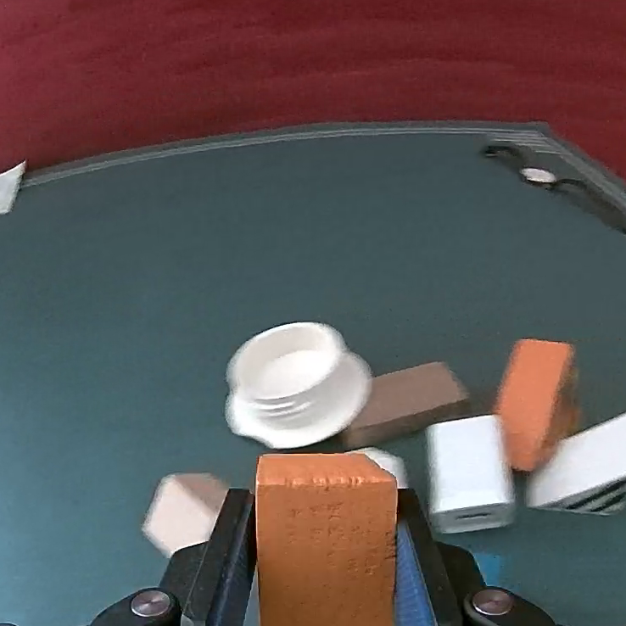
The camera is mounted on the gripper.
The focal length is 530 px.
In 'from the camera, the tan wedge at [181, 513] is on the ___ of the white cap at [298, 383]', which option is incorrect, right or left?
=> Right
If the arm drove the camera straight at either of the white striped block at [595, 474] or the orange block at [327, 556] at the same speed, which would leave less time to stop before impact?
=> The orange block
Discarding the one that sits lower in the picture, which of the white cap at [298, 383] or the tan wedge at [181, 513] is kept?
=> The white cap
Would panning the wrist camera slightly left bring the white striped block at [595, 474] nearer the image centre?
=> No
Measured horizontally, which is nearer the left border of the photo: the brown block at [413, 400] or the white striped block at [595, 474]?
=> The brown block
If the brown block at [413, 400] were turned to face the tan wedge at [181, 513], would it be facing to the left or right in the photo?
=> Left
